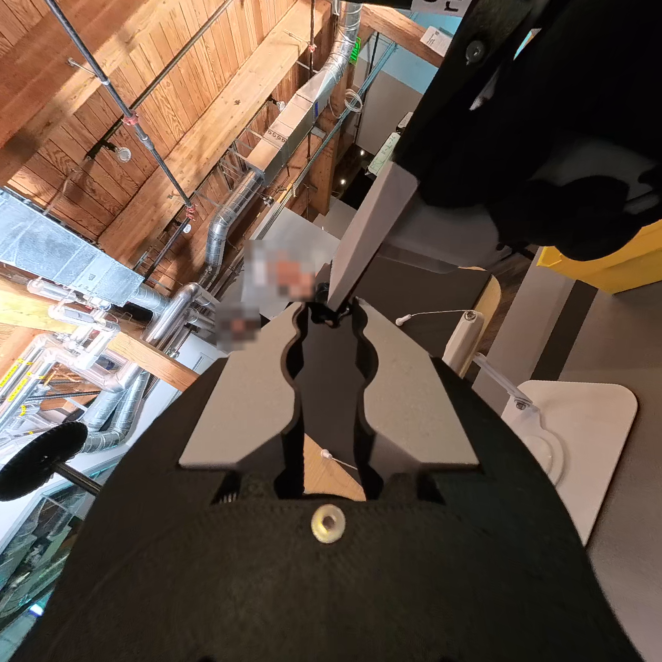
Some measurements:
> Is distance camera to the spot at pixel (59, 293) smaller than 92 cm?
Nope
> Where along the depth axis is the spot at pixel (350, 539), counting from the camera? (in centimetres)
4.7 cm
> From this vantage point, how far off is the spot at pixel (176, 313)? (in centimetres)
288.5 cm
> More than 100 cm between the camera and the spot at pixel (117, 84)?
Yep
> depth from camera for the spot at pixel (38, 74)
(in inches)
64.0 in
